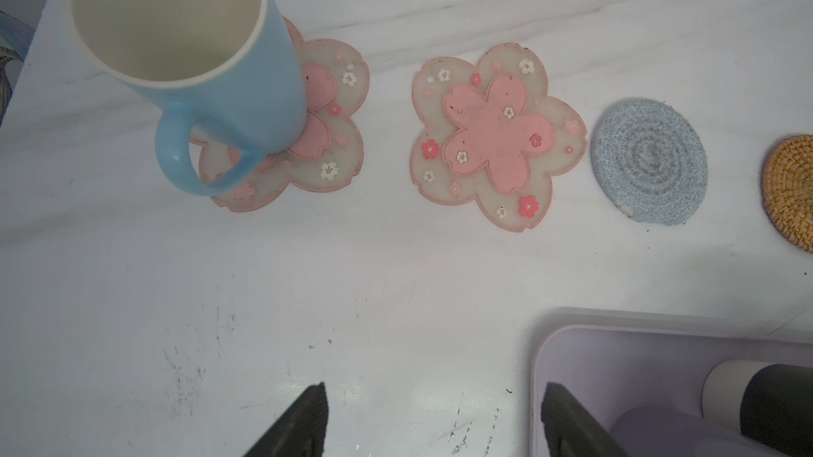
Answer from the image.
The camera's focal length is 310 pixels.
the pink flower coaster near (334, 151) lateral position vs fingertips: Left by 0.080 m.
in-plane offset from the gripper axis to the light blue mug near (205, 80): Left by 0.101 m, up by 0.081 m.
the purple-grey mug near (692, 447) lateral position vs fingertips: Right by 0.147 m.
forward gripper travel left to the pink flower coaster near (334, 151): 0.180 m.
